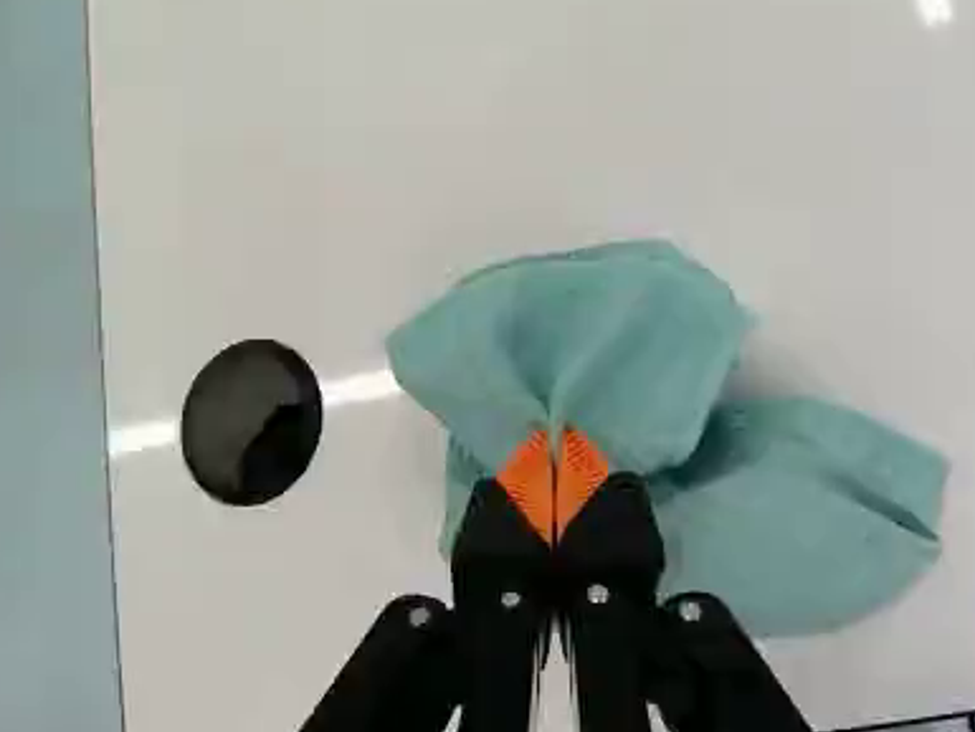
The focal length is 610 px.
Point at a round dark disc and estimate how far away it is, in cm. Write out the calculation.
Pixel: (254, 419)
Edges: (251, 340), (251, 505)
Size in the image = 505 - 340 = 165 px
True size ≈ 8.6 cm
Distance from the camera = focal length · true size / size in the image = 610 · 8.6 / 165 = 31.8 cm
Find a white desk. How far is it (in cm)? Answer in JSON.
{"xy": [530, 51], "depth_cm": 31.7}
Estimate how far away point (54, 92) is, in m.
1.458
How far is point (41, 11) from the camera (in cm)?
152.2
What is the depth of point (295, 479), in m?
0.304
